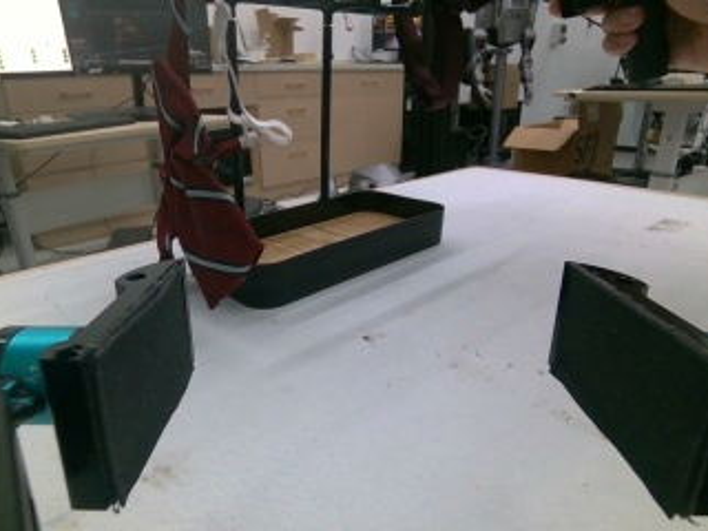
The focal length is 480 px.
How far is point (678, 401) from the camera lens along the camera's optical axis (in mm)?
68

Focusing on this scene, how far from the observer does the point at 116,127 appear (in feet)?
4.570

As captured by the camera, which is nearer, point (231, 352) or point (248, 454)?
point (248, 454)

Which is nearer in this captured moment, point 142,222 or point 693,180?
point 693,180

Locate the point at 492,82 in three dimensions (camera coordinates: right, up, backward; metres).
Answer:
(1.015, 1.349, -3.606)

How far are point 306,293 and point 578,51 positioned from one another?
495.4 centimetres

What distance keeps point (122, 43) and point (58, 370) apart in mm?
1949

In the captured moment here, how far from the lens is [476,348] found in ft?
0.854

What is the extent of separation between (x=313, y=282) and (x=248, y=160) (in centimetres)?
288.7

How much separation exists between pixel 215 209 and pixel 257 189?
114.82 inches

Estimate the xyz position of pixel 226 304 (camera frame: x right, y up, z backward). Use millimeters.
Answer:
(-83, -25, -309)

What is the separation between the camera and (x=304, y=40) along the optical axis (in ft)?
10.187

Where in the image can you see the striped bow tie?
(200, 211)

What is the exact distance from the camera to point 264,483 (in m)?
0.173

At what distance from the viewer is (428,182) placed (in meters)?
0.653

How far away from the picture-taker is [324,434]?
19.7 cm

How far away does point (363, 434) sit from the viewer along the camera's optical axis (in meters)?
0.198

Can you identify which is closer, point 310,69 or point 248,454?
point 248,454
